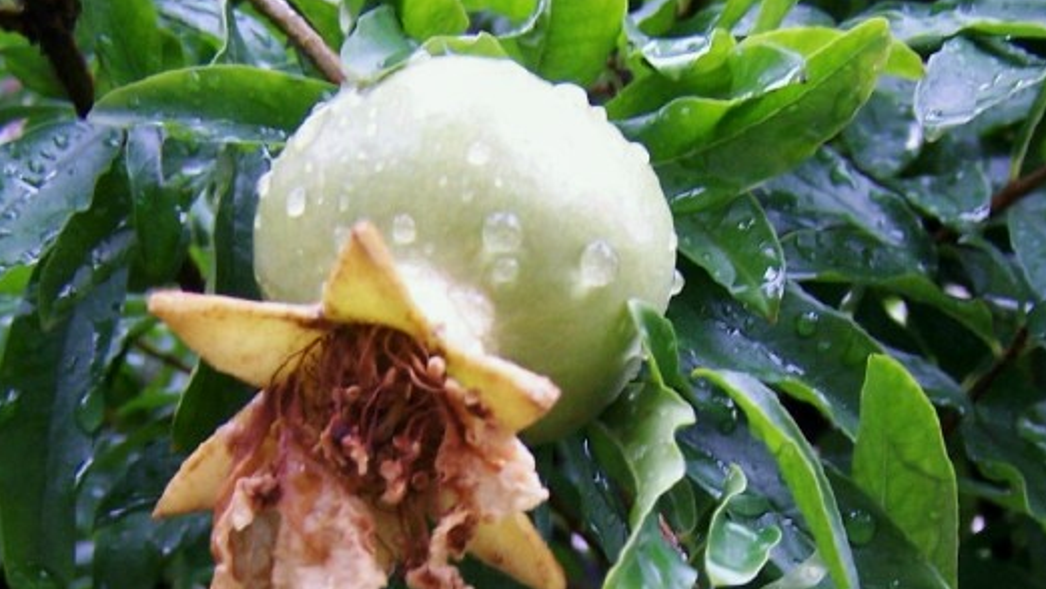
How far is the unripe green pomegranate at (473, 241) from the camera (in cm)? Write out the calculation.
Endpoints: (301, 124), (664, 312)
Physical size ≈ 4.3 cm
Size in the image = √((664 - 301)² + (312 - 124)²) = 409 px
Focal length ≈ 2690 px
Distance = focal length · physical size / size in the image = 2690 · 4.3 / 409 = 28.3 cm
